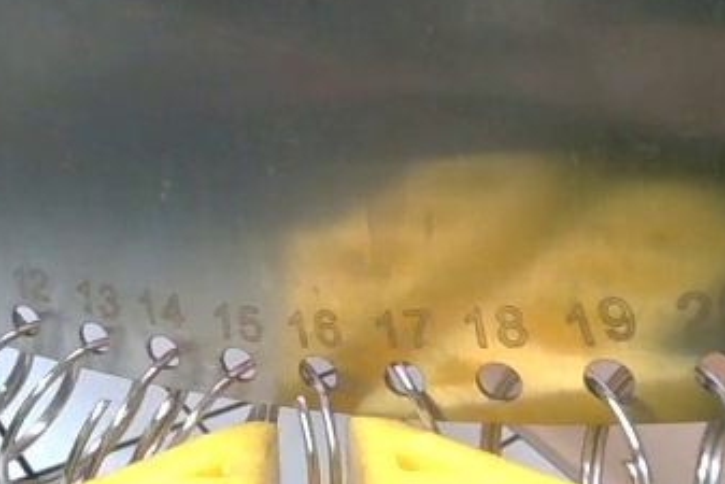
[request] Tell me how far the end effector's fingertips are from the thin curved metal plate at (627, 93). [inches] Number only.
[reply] 2.0
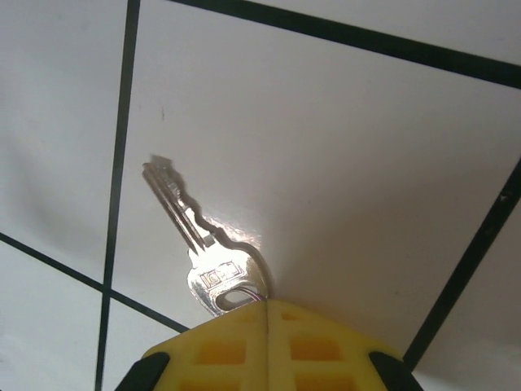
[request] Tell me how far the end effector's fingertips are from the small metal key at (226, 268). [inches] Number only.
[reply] 0.7
